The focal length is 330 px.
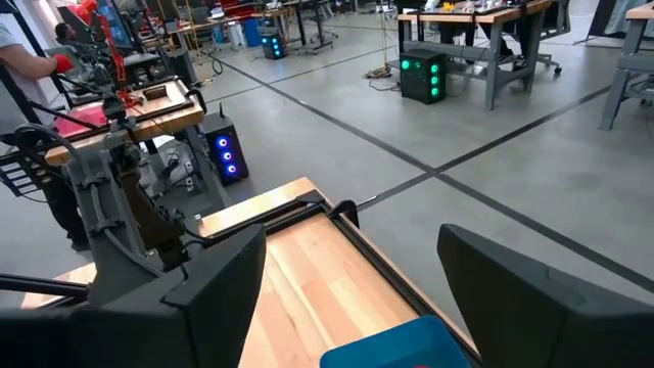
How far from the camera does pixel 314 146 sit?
310.9cm

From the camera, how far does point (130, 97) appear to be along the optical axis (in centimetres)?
219.0

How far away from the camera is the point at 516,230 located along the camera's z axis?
1.851 metres

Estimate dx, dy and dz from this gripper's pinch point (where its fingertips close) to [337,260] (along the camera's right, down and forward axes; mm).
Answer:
(16, 149, 599)

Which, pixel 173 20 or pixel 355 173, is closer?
pixel 355 173

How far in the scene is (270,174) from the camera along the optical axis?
2786 millimetres

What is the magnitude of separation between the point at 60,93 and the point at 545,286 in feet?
8.612

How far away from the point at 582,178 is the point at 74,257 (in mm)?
3388

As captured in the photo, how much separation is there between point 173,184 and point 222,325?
2753mm

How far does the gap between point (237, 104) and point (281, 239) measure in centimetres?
408.7

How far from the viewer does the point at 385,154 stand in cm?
278.1

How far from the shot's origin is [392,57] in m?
5.104

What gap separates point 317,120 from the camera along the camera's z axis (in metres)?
3.632

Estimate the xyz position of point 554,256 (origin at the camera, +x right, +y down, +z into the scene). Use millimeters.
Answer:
(1156, 378, 1664)

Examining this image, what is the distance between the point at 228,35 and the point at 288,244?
7.028 metres

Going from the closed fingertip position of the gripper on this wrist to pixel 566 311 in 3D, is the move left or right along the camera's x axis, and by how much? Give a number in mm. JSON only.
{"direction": "right", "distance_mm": 32}

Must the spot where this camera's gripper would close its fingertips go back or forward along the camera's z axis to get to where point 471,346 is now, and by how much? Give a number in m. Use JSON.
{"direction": "forward", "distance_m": 0.385}

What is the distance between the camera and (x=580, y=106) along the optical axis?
2958 millimetres

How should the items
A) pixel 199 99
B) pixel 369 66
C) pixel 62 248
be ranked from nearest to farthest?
pixel 199 99 < pixel 62 248 < pixel 369 66

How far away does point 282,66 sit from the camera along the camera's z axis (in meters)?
5.811

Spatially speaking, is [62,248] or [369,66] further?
[369,66]

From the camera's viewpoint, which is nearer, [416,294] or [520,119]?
[416,294]

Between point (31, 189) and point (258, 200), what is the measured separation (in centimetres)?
152.8

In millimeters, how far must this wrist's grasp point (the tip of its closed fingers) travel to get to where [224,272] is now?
49

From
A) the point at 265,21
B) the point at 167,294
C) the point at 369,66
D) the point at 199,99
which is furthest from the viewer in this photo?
the point at 265,21

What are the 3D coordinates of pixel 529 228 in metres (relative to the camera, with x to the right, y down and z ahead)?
(1.141, 0.264, 1.842)

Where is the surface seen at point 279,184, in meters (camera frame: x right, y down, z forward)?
(-0.364, 0.026, 2.636)
